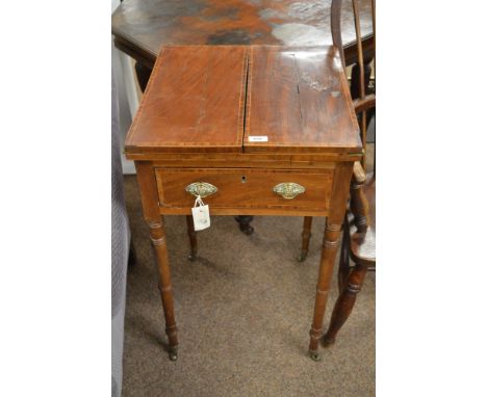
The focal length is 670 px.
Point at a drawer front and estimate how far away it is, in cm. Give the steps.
Pixel: (247, 187)
Endpoints: (157, 185), (330, 189)
Apparent size = sqrt((330 - 157)**2 + (189 - 185)**2) = 173 px
Actual size ~ 43.3 cm
Depth = focal length * actual size / apparent size = 670 * 43.3 / 173 = 167.7 cm
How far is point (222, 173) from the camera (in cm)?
165.4
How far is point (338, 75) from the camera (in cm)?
182.9
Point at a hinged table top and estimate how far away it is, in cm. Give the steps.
Pixel: (245, 102)
Endpoints: (141, 104), (351, 100)
Apparent size = sqrt((351 - 141)**2 + (104 - 100)**2) = 210 px
Actual size ~ 54.4 cm
Depth = focal length * actual size / apparent size = 670 * 54.4 / 210 = 173.6 cm
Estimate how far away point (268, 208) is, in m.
1.721
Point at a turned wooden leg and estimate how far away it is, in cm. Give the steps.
Pixel: (158, 248)
Endpoints: (144, 161), (175, 359)
Apparent size = sqrt((175 - 144)**2 + (359 - 161)**2) = 200 px
Actual size ~ 52.6 cm
Depth = focal length * actual size / apparent size = 670 * 52.6 / 200 = 176.2 cm
